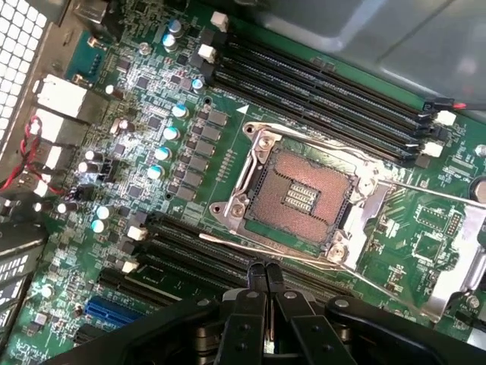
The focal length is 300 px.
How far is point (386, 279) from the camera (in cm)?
19.8
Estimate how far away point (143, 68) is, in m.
0.192
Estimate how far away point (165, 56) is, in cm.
19.2
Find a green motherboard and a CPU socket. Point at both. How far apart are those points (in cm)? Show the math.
Green motherboard: pixel (415, 227), depth ≈ 19.7 cm
CPU socket: pixel (306, 194), depth ≈ 19.4 cm
Gap across the image ≈ 7.7 cm
Depth gap = 19.7 - 19.4 = 0.3 cm
Distance = √(gap across the image² + depth gap²) = √(7.7² + 0.3²) = 7.7 cm
